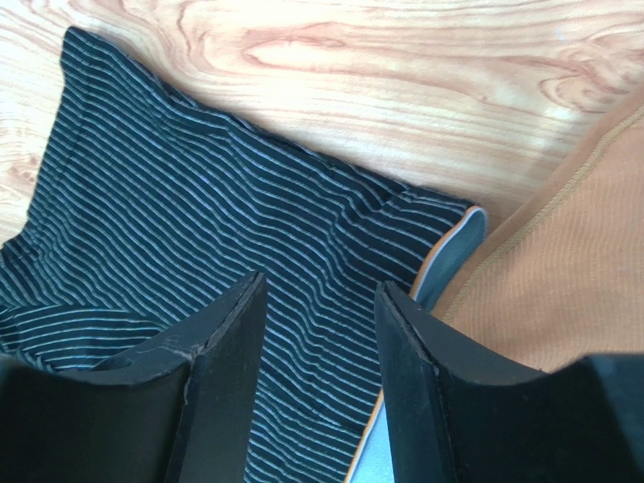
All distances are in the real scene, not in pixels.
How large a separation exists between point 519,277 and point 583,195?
0.118ft

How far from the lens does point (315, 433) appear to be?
19.5 cm

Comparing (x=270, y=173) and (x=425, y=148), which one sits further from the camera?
(x=270, y=173)

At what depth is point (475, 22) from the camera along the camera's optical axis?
163 mm

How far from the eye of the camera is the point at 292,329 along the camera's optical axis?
19.6 cm

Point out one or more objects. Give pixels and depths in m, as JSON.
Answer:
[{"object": "underwear", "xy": [198, 221], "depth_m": 0.213}]

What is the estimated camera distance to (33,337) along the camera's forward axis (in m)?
0.250

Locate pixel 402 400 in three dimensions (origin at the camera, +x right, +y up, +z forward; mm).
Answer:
(17, -34, 93)

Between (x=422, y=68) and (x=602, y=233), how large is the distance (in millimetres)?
90

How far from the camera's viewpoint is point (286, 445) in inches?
7.97

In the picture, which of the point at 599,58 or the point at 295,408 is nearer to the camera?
the point at 599,58

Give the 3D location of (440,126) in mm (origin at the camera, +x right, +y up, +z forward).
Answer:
(47, 46, 171)

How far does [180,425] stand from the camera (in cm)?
6.6

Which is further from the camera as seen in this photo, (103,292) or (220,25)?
(103,292)

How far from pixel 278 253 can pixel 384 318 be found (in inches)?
3.40

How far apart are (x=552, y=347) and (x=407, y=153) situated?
0.300 ft

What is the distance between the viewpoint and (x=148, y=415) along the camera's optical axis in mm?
54

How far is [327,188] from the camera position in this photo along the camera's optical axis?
18.5 centimetres
